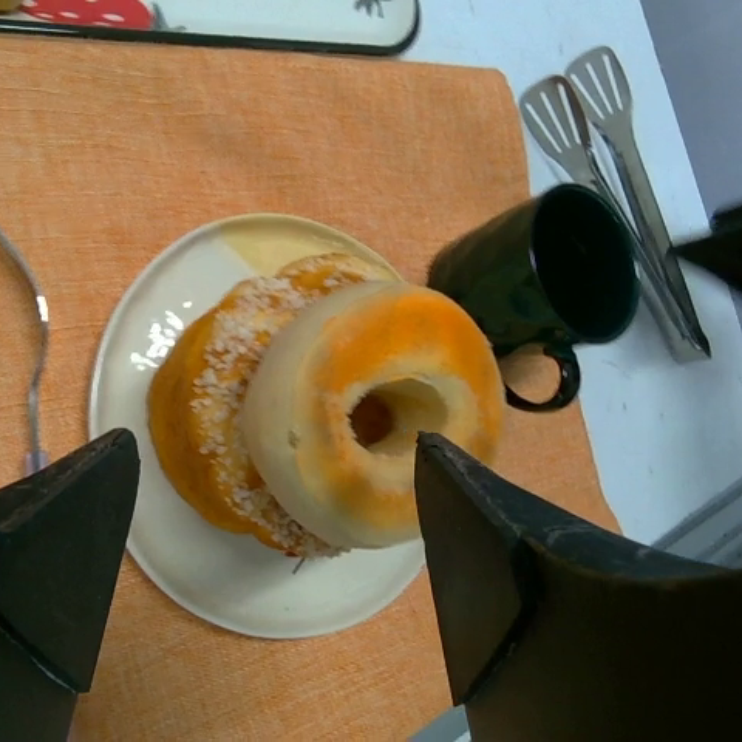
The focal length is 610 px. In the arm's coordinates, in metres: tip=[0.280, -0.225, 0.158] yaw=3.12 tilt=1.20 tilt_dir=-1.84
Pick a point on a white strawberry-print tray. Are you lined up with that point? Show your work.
White strawberry-print tray: pixel (367, 27)
Where the gripper would land if it went straight down: (117, 478)
Gap right in the image: about 0.136 m
Gap up in the image: about 0.294 m
Image right, in the arm's axes = (cos(yaw), sin(yaw)) = (cos(3.12), sin(3.12)) = (-1.000, 0.022)
Image up, in the arm's axes = (-sin(yaw), cos(yaw)) = (-0.022, -1.000)
Move = gap right * image right + gap up * image up = 0.136 * (-1.000, 0.022) + 0.294 * (-0.022, -1.000) = (-0.142, -0.291) m
New position = tip + move = (0.280, -0.225) + (-0.142, -0.291) = (0.138, -0.516) m
Distance to move = sqrt((-0.142)^2 + (-0.291)^2) = 0.324 m
Lined up (within 0.02 m)? 0.324 >= 0.02, so no
